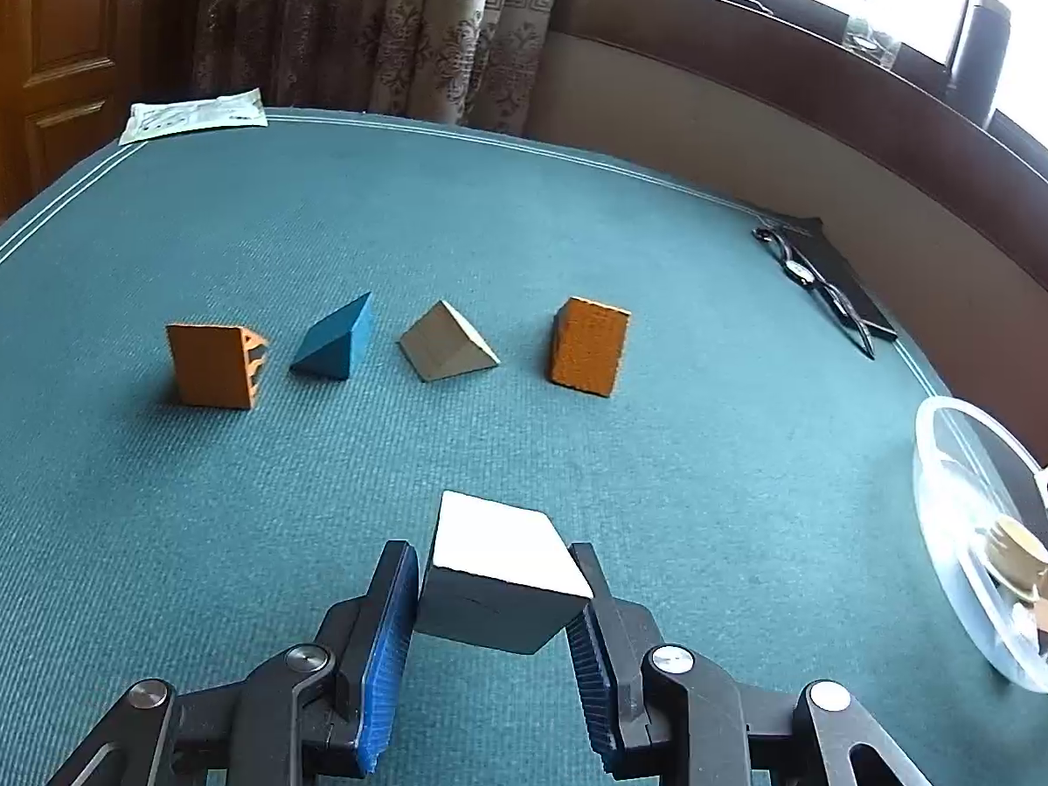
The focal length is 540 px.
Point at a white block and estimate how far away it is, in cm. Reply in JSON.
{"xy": [506, 587], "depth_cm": 9.2}
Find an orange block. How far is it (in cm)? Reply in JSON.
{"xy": [588, 334], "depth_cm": 24.0}
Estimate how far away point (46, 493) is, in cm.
14.6
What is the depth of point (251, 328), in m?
0.227
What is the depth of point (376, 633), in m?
0.085
